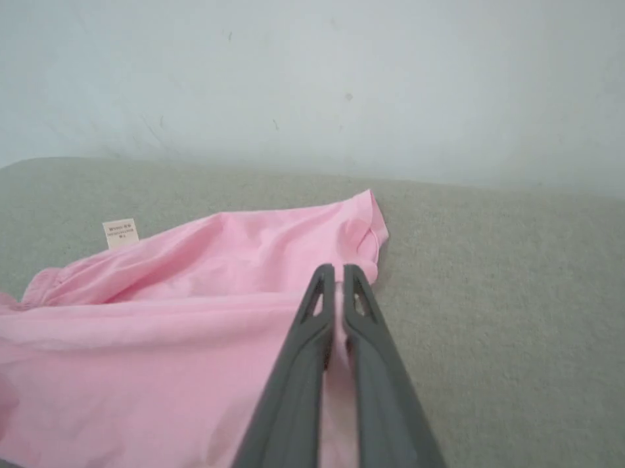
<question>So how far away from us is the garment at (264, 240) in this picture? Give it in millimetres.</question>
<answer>308 mm</answer>
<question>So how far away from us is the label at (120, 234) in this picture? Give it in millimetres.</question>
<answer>356 mm</answer>
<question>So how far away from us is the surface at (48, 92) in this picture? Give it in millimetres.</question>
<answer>633 mm</answer>
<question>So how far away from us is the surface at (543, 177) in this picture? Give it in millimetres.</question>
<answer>420 mm</answer>
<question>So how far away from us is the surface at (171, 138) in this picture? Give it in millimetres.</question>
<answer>618 mm</answer>
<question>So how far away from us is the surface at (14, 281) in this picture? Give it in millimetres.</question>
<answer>341 mm</answer>
